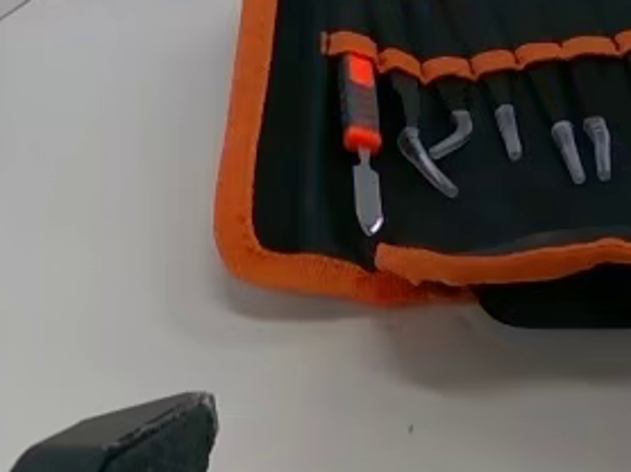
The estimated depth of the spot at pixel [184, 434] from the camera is 9.2 centimeters.
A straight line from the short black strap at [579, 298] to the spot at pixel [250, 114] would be 10.0 centimeters long.
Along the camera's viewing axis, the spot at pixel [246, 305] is 20.2 centimeters out.
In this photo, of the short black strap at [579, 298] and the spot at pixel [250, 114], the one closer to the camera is the short black strap at [579, 298].
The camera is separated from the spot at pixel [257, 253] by 20.6 centimeters.
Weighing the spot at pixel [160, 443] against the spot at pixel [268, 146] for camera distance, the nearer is the spot at pixel [160, 443].
